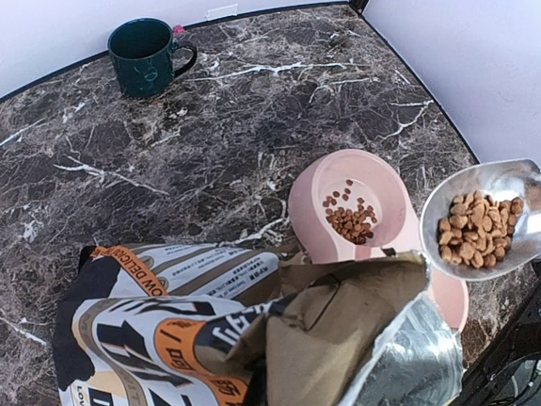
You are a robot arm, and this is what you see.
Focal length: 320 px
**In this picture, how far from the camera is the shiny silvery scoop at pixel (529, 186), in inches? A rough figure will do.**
Roughly 6in from the viewpoint.

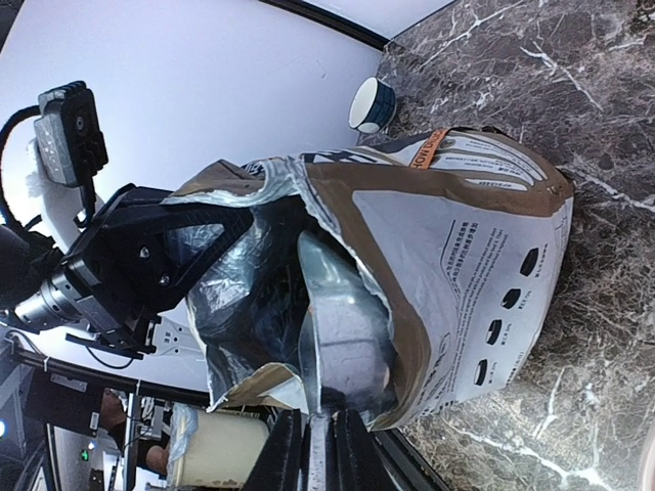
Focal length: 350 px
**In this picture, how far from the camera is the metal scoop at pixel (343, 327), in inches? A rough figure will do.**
Roughly 4in from the viewpoint.

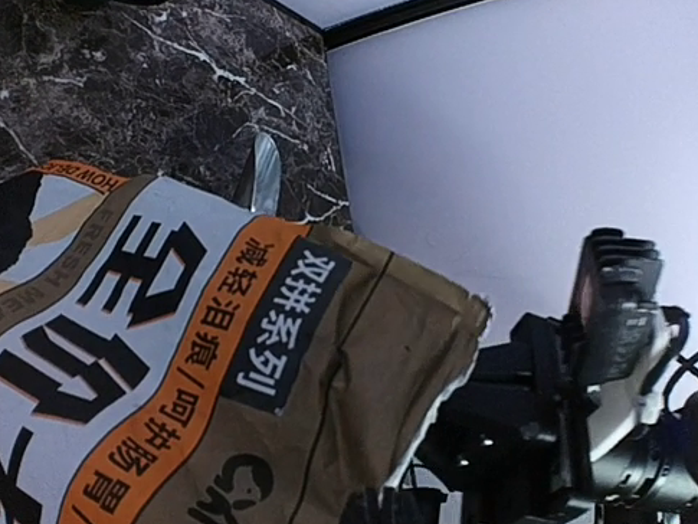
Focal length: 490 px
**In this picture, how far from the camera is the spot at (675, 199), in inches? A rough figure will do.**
Roughly 24in from the viewpoint.

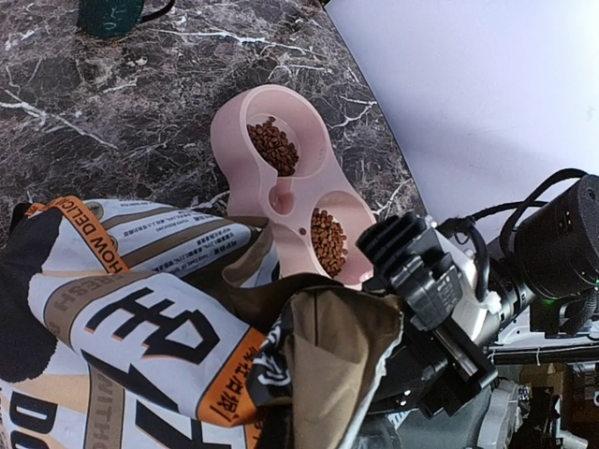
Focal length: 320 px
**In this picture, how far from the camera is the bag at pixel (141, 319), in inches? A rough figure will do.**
Roughly 4in from the viewpoint.

